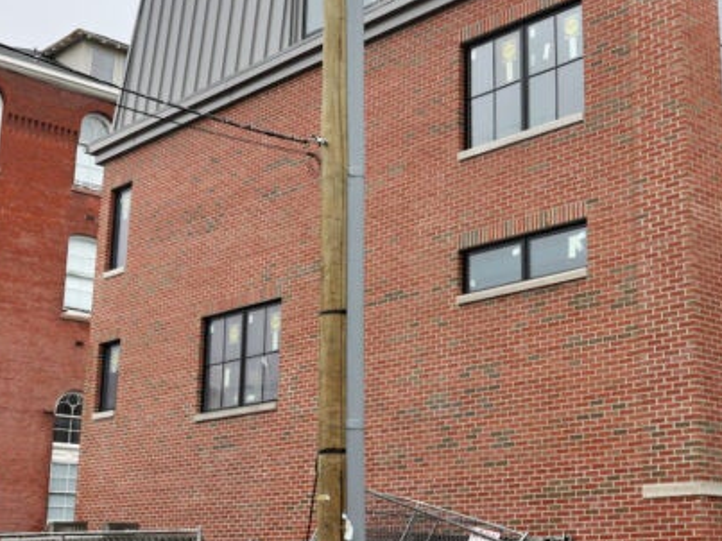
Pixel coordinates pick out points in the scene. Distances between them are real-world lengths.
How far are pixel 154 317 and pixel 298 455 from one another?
16.4ft

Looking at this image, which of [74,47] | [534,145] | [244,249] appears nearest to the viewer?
[534,145]

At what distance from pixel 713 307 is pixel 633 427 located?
1.54 metres

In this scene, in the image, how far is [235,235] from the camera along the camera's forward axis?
65.2 ft

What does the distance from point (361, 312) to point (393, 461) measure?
17.6 feet

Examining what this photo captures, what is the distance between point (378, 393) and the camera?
1649 cm

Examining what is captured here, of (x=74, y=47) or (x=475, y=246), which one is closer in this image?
(x=475, y=246)

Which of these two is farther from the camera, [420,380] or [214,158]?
[214,158]

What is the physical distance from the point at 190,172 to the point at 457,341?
759cm

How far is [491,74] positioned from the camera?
16035mm

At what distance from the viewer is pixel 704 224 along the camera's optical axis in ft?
42.9

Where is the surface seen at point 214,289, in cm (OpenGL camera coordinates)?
(-227, -29, -2008)

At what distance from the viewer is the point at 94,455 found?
874 inches

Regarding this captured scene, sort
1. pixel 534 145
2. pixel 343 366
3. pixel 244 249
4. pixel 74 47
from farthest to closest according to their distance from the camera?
pixel 74 47 > pixel 244 249 > pixel 534 145 > pixel 343 366

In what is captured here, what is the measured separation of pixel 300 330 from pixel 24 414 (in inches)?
781

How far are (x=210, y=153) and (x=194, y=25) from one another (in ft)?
8.72

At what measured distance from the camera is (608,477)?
13.1 m

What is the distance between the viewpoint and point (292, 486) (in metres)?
17.6

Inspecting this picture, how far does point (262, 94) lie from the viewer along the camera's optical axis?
1990 cm

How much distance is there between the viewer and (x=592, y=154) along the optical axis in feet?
46.4

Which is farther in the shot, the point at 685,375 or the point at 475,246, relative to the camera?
the point at 475,246

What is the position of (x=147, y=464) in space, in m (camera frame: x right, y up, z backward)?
(-3.38, -3.13, -20.77)

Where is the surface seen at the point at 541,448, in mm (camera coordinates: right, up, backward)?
(2049, -2019, -13996)
